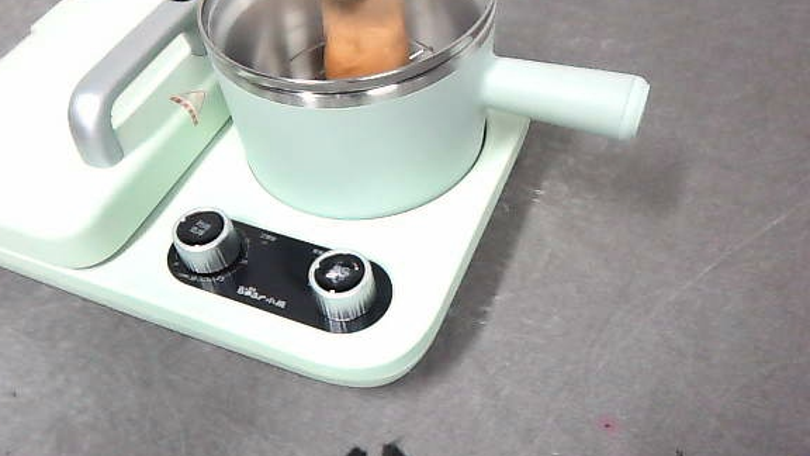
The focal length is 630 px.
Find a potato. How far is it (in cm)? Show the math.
Position in the image: (363, 38)
Opposite edges: (326, 33), (403, 24)
Apparent span = sqrt((403 - 326)^2 + (33 - 24)^2) = 78 px
True span ≈ 4.1 cm
Distance = focal length * true span / apparent span = 630 * 4.1 / 78 = 33.1 cm
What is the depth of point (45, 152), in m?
0.374
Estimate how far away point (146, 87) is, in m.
0.382
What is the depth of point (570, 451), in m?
0.337
